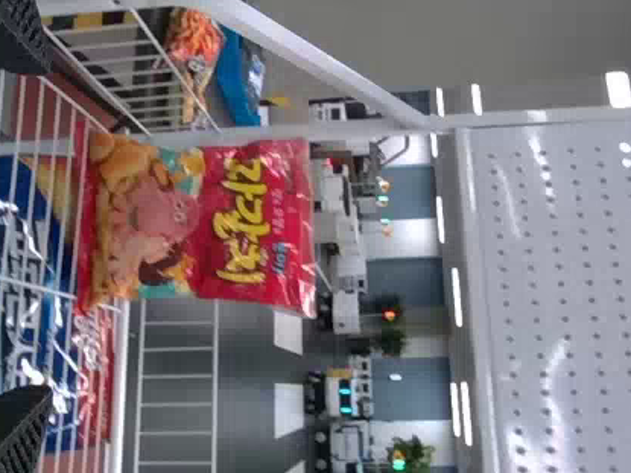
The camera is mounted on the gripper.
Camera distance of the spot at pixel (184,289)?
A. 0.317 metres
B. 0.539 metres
B
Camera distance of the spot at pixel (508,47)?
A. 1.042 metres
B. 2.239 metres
B
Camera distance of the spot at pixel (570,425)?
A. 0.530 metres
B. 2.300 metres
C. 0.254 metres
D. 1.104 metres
A
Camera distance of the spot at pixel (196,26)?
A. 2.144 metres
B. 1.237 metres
B
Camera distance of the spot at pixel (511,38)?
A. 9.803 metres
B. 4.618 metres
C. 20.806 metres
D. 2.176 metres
D
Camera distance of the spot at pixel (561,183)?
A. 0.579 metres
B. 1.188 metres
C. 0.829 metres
A
